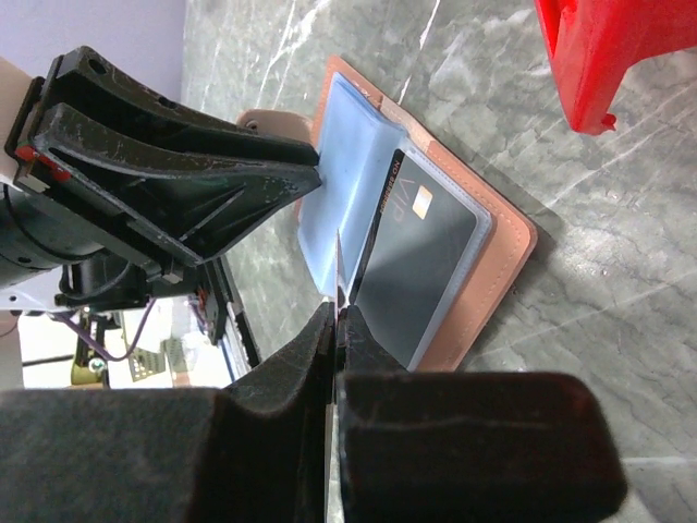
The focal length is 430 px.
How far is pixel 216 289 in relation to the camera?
478 mm

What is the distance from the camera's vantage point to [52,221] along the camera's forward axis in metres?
0.21

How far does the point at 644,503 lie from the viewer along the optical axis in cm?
11.1

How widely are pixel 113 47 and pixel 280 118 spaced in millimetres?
487

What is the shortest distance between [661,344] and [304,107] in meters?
0.23

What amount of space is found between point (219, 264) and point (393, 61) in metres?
0.34

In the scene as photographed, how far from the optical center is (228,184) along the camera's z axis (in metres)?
0.22

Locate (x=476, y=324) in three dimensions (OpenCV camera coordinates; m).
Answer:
(0.041, 0.023, 0.148)

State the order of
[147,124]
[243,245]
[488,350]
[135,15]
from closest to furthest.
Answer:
[488,350] → [147,124] → [243,245] → [135,15]

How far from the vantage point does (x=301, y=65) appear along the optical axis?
269 mm

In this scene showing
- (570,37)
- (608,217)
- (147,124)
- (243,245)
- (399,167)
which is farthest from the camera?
(243,245)

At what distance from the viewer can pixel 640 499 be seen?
0.11 metres

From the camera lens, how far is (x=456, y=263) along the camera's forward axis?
150 millimetres

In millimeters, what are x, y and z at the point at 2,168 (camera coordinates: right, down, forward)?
(-140, -36, 168)

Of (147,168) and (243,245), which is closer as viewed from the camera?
(147,168)

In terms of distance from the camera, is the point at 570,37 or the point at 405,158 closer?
the point at 570,37

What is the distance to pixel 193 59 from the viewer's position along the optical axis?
54.0cm

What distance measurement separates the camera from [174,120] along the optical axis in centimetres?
20.7

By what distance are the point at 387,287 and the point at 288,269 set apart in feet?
0.46

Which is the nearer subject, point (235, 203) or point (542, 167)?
point (542, 167)

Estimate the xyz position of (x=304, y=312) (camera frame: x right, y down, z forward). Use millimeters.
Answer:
(-35, 36, 291)

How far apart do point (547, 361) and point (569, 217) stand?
0.147 ft

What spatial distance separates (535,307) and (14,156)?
20.6cm
